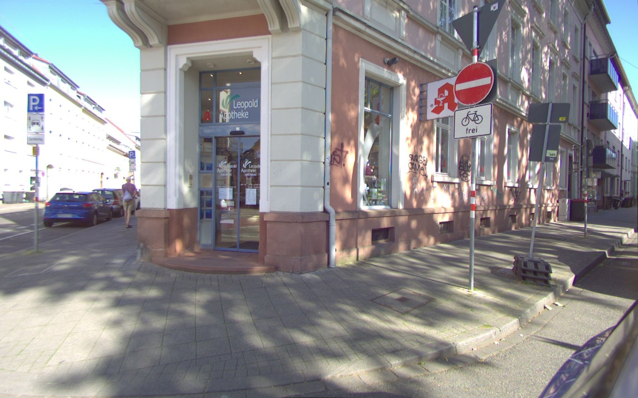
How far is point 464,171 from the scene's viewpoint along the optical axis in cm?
918

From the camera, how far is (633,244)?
415 inches

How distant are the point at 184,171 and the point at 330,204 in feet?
9.20

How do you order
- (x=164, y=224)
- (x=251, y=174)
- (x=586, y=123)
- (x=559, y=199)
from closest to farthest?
(x=164, y=224) → (x=251, y=174) → (x=559, y=199) → (x=586, y=123)

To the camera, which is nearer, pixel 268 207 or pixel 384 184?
pixel 268 207

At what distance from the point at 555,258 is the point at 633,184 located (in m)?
48.2

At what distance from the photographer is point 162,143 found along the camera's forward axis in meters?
5.88

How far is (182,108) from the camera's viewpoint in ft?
19.6

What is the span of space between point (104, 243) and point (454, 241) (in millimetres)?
8873

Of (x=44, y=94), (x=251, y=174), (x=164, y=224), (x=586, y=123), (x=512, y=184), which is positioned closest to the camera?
(x=164, y=224)

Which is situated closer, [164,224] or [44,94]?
[164,224]

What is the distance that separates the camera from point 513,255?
7.20 m

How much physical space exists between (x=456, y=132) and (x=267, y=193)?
3087mm

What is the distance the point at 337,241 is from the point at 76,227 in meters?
12.3

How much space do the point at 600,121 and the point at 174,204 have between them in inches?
1084

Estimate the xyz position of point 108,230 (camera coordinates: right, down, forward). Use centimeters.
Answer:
(-704, 114, 1125)

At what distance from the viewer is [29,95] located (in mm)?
7311

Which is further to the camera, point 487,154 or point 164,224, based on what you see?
point 487,154

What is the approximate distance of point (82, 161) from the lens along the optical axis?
45663mm

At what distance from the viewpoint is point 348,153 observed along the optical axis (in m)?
6.03

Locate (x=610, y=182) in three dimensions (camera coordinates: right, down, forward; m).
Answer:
(25.19, -1.01, 28.11)

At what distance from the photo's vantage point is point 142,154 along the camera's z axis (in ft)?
19.5

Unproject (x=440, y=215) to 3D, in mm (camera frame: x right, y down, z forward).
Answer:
(3157, 488, 8254)
